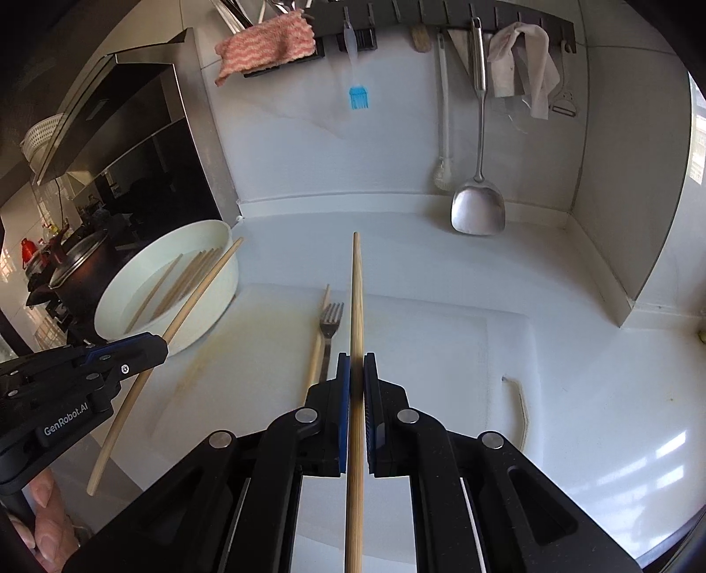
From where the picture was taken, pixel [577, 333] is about 25.6 cm away.
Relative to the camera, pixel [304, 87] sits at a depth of 37.6 cm.
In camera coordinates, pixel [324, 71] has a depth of 34.8 cm.
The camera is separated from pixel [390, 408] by 8.5 cm.
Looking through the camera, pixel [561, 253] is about 36.7 cm away.
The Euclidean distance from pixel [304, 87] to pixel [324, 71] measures 5.0 cm.
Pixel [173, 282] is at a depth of 40.7 cm.
